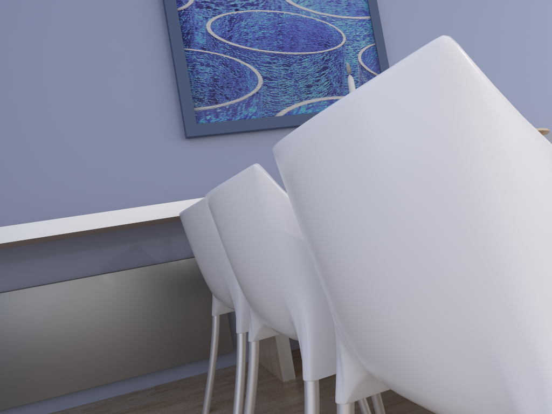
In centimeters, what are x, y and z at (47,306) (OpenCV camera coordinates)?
(-103, 45, 216)

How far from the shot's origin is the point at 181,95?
244cm

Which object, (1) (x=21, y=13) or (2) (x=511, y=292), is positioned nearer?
(2) (x=511, y=292)

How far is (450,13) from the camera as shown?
3.10 meters

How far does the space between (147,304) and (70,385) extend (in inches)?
18.8

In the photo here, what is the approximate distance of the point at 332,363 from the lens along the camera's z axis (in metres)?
0.92

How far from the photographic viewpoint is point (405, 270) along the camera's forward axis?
1.52 ft

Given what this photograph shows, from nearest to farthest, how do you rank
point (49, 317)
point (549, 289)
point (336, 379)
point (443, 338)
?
point (549, 289) → point (443, 338) → point (336, 379) → point (49, 317)

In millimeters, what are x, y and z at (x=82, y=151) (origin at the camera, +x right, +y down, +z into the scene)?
(-948, -270, 2338)

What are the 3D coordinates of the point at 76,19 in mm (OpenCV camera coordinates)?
(-995, -938, 2388)

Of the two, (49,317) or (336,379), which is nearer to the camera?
(336,379)

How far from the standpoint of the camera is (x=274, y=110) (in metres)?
2.59

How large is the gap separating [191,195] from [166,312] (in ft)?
1.97

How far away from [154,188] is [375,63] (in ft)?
4.80

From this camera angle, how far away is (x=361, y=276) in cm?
52

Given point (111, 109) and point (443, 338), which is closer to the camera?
point (443, 338)

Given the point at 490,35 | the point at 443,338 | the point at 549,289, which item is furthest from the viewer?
the point at 490,35

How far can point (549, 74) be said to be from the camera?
3.31m

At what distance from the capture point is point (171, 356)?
2.30m

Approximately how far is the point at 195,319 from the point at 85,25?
157 centimetres

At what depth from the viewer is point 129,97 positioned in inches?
95.7

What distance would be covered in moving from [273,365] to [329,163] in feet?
6.06

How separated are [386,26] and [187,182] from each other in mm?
1569
